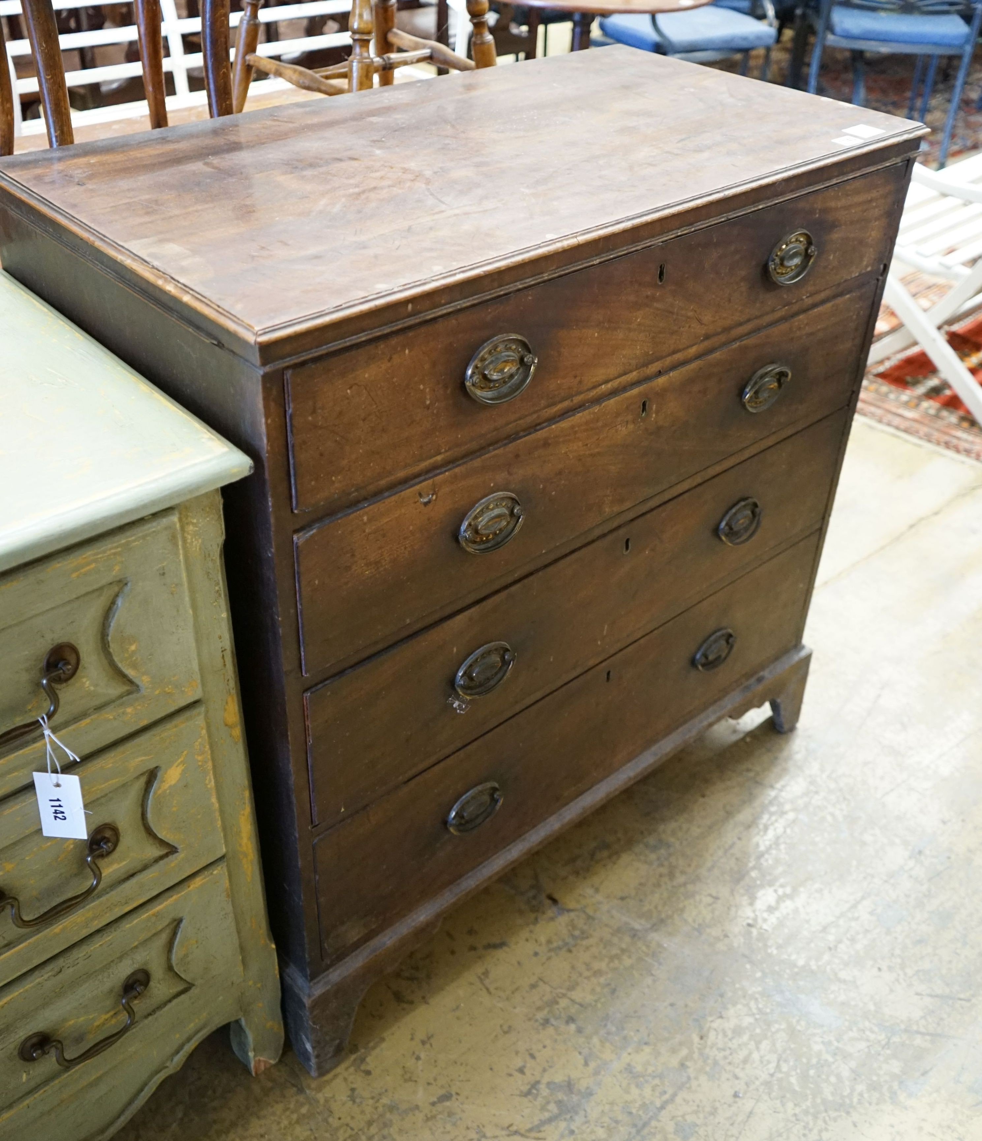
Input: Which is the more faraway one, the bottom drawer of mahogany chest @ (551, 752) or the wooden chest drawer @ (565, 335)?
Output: the bottom drawer of mahogany chest
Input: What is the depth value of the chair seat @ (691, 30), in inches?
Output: about 179.8in
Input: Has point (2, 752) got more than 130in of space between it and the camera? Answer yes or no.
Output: no
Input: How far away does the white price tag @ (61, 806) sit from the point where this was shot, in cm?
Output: about 149.9cm
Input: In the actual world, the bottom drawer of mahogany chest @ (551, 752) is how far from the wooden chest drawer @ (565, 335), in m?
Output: about 0.566m
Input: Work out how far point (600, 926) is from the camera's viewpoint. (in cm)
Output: about 212.2cm
